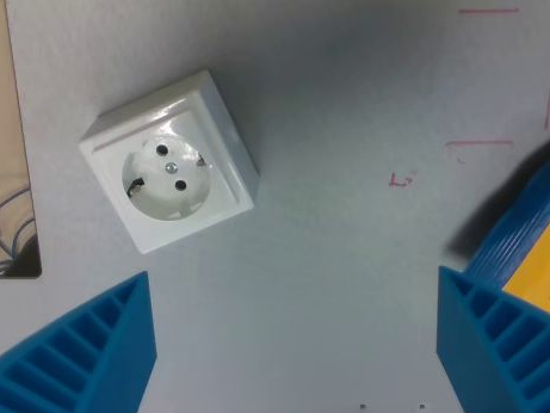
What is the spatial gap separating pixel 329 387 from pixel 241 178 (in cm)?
16.5

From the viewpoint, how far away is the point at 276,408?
1.467 ft

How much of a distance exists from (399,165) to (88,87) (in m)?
0.17

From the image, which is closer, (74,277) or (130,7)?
(130,7)

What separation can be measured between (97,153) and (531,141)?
0.22m

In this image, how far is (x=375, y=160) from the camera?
38.6 centimetres

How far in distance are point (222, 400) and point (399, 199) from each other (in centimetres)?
16.7

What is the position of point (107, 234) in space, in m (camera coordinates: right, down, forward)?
(-0.092, 0.016, 0.401)

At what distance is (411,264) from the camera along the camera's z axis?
0.41m

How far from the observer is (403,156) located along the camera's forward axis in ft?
1.26

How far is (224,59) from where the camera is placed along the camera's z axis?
0.36m

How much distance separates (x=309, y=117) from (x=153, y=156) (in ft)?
0.27

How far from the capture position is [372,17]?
358 millimetres

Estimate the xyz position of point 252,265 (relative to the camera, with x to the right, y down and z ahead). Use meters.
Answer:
(-0.013, 0.034, 0.409)

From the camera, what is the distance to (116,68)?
367mm

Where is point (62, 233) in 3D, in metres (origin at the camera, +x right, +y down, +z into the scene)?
(-0.116, 0.015, 0.400)

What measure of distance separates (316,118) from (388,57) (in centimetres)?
4.7

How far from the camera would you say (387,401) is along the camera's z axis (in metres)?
0.45

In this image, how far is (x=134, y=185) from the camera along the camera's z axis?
35.8cm

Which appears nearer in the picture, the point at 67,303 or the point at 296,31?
the point at 296,31
